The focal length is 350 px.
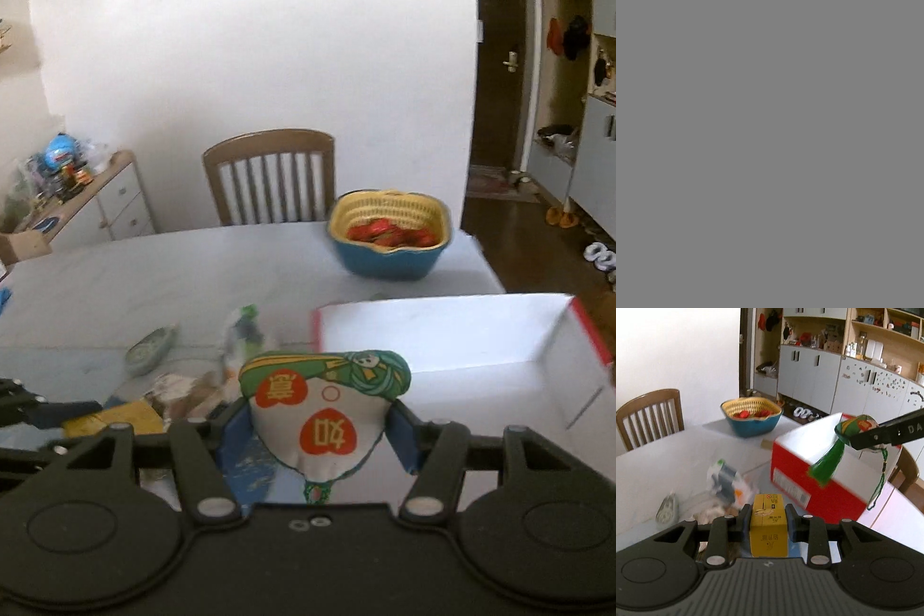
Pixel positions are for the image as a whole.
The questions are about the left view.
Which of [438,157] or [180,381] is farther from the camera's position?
[438,157]

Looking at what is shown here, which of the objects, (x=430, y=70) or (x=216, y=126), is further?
(x=216, y=126)

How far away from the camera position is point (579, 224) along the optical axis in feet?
6.518

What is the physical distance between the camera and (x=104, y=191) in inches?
40.53

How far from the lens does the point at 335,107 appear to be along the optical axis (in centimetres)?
109.7

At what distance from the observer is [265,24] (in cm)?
88.6

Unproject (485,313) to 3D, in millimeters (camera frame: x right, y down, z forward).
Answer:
(180, 4, 327)

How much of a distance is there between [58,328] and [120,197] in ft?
2.635

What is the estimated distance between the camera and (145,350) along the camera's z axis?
43.8cm

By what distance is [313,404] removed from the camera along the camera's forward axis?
12.6 cm

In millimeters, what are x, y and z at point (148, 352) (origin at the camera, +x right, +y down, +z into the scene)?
(-214, 58, 434)

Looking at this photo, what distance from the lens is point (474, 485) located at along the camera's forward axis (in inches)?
10.96

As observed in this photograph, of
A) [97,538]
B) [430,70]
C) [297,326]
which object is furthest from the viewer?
[430,70]

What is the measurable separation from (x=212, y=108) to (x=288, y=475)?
1220 millimetres

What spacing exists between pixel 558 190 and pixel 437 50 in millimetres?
1877

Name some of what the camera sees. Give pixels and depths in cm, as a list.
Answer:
- red box (472, 340): 35.3 cm
- foil wrapper (178, 388): 35.2 cm

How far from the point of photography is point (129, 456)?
6.8cm

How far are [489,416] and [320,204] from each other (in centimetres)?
108.1
